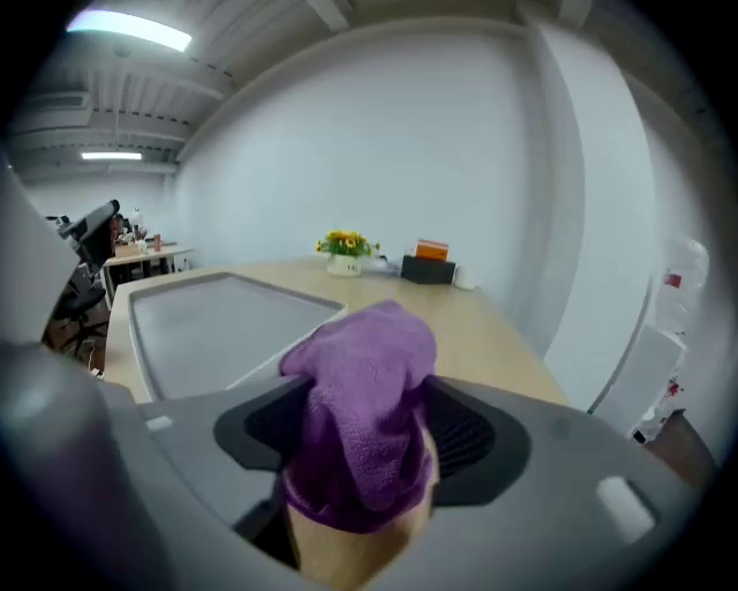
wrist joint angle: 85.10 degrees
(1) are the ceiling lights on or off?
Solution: the ceiling lights are on.
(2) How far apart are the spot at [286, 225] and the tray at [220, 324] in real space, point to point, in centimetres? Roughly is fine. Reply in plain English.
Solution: roughly 118cm
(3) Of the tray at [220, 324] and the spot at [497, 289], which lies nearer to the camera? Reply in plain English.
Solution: Should be the tray at [220, 324].
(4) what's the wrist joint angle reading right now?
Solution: 85.10 degrees
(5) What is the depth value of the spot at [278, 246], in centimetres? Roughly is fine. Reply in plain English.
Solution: Maybe 124cm.
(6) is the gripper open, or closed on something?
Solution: closed on something
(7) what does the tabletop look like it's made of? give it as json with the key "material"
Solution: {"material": "light wood or wood laminate"}
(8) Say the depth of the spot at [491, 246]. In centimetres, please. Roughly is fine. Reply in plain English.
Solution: 72cm from the camera.
